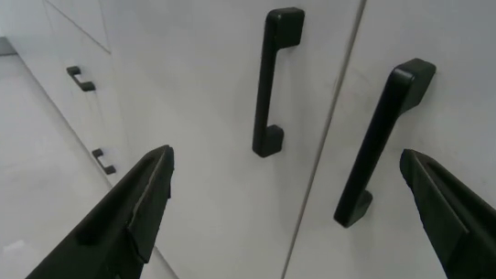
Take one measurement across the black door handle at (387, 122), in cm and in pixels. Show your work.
Actual span: about 9.8 cm
Endpoints: (338, 221), (419, 59)
Span in pixels = sqrt((419 - 338)^2 + (221 - 59)^2) = 181 px
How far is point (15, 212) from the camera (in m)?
0.84
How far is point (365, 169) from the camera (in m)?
0.15
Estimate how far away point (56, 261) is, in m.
0.07
